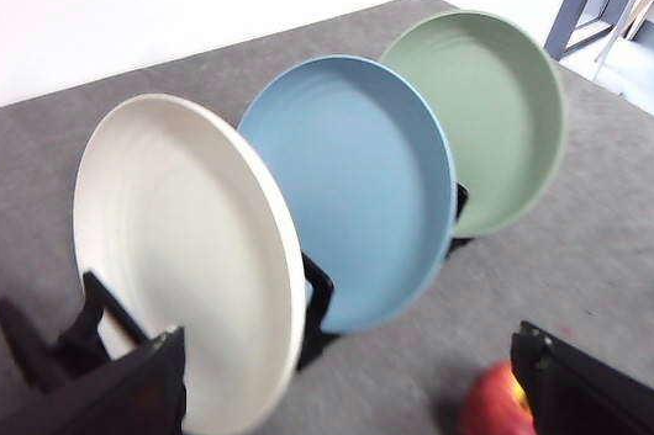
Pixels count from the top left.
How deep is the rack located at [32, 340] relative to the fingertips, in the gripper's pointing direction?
The gripper's remaining advance to be level with the rack located at [32, 340] is 168 mm.

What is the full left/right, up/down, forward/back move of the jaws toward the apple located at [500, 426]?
I can touch the apple located at [500, 426] with my fingertips by moving 94 mm to the right, 168 mm down and 173 mm forward.

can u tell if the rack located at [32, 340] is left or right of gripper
To bring the tool in line with the rack located at [32, 340], nudge it left.

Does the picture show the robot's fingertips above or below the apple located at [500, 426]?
The robot's fingertips appear above the apple located at [500, 426] in the picture.

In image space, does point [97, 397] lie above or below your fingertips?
In the camera image, point [97, 397] is below the fingertips.

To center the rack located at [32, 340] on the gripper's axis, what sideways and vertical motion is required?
Aligning the claw with the rack located at [32, 340] in the gripper frame takes 184 mm to the left and 103 mm down.

